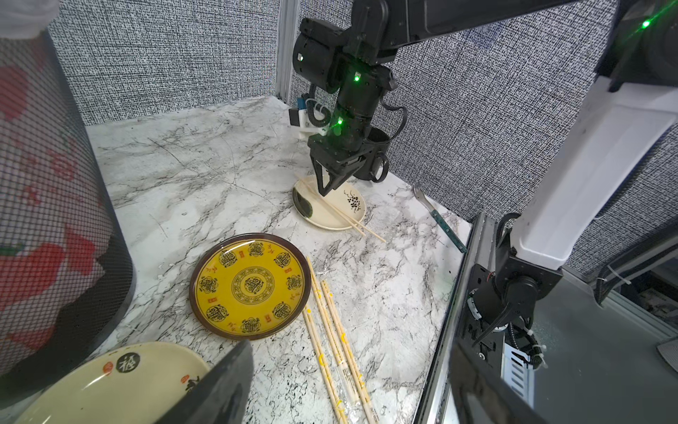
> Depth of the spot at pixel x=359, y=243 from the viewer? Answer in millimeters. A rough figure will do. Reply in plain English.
That's 429mm.
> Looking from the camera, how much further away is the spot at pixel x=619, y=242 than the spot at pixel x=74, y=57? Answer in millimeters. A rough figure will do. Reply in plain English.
111mm more distance.
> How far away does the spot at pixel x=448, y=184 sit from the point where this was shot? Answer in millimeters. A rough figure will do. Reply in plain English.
656mm.
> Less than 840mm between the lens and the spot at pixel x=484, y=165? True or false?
true
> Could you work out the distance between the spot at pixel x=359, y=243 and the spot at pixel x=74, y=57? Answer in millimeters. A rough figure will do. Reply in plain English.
My estimate is 566mm.
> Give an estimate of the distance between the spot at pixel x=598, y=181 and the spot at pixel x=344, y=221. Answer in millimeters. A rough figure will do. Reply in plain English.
Around 337mm, point to point.
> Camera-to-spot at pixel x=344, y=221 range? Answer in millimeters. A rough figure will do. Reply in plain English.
Around 454mm.
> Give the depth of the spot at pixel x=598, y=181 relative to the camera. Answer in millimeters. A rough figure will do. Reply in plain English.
That's 230mm.
